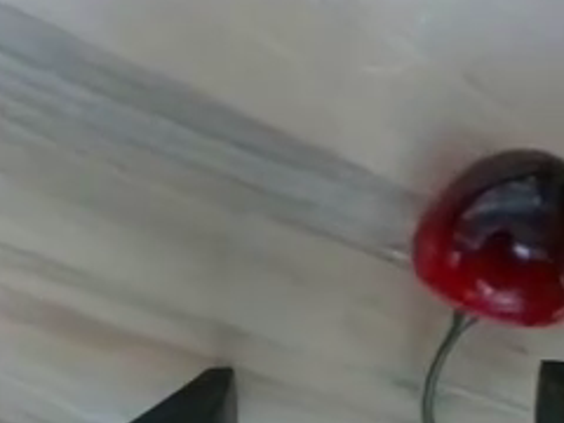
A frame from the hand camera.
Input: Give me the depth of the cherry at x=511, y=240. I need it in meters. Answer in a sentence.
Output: Along the camera's viewing axis, the cherry at x=511, y=240 is 0.091 m out.
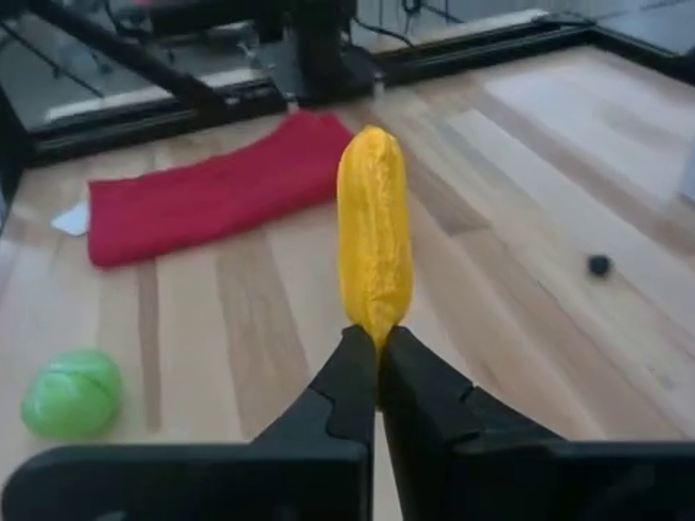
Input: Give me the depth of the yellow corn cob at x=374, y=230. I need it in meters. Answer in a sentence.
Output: Along the camera's viewing axis, the yellow corn cob at x=374, y=230 is 0.103 m out.
